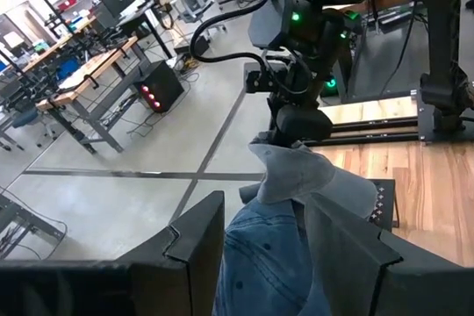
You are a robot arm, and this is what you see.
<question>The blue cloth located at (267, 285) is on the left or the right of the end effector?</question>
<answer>right</answer>
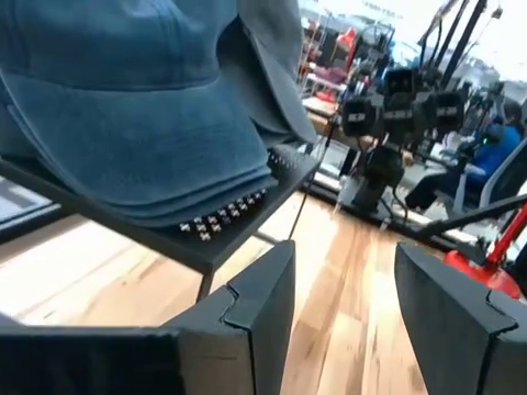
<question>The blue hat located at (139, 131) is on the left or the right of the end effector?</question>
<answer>left</answer>
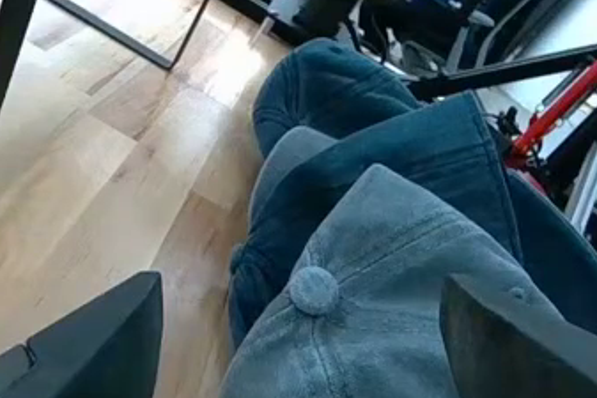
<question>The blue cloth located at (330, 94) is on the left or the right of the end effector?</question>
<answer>right</answer>
